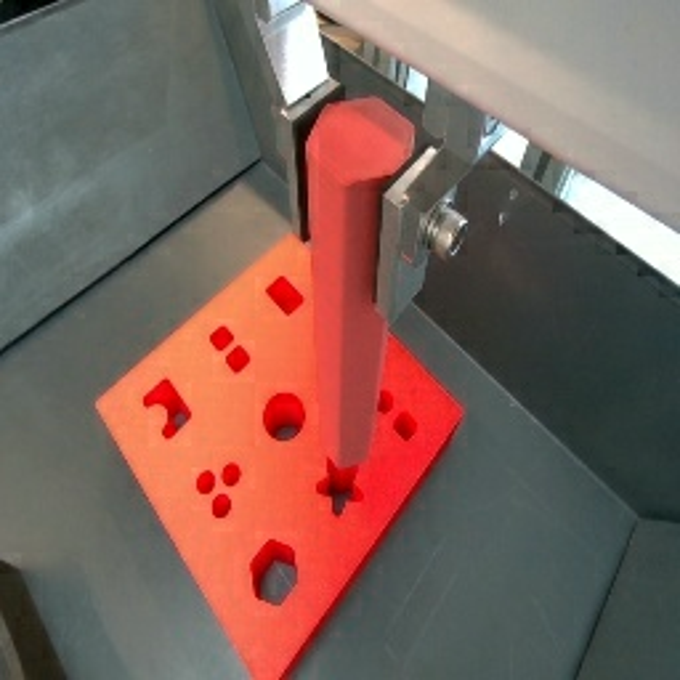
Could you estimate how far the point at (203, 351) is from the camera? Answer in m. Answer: The camera is 0.38 m from the point at (203, 351).
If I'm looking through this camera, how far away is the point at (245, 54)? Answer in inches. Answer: That's 20 in.
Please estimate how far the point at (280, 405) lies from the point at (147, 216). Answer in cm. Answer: 26 cm
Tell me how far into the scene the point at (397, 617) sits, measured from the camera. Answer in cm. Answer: About 33 cm.
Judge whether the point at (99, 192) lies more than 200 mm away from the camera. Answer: Yes.
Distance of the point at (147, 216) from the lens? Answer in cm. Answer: 49 cm, roughly.
